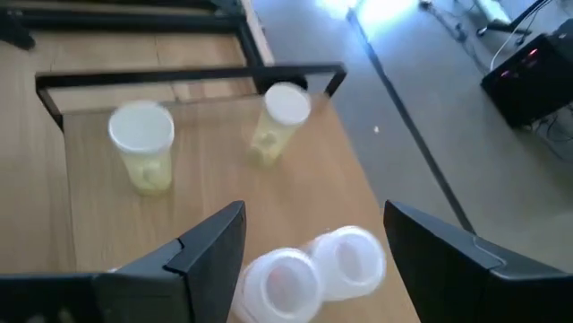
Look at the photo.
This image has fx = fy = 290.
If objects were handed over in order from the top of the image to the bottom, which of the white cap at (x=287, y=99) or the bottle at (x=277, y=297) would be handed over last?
The bottle
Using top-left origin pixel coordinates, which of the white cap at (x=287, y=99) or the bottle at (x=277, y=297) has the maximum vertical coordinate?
The bottle
